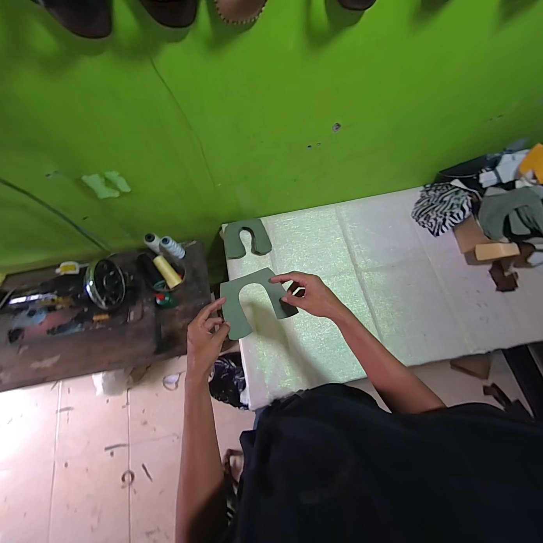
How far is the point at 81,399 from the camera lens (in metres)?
1.394

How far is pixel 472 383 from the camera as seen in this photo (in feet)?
4.401

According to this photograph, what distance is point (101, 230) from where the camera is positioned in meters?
0.803

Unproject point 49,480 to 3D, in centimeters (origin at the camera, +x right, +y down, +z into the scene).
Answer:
(-116.0, 109.5, 125.0)

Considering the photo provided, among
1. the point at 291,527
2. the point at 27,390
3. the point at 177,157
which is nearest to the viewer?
the point at 291,527

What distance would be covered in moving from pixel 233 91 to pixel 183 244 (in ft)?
1.772

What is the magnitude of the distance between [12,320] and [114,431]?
3.079 feet

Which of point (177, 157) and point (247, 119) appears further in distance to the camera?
point (177, 157)

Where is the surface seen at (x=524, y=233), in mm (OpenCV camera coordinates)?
(713, -107, 674)

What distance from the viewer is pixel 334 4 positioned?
0.354 meters

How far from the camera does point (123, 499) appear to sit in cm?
120.9

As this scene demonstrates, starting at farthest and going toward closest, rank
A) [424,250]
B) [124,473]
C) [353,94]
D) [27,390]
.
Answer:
1. [27,390]
2. [124,473]
3. [424,250]
4. [353,94]

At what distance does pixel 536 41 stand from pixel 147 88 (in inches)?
30.30

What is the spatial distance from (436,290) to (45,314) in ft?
4.213

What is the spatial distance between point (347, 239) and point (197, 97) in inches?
24.65

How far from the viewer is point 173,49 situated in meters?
0.372

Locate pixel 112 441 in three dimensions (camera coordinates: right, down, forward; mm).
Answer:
(-873, 935, 1314)

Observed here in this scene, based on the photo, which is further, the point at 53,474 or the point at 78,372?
the point at 53,474

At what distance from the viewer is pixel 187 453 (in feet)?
1.244

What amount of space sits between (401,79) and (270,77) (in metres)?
0.271

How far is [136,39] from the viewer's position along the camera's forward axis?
354 mm

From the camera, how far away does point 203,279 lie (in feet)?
2.723

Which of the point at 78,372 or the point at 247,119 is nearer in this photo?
the point at 247,119
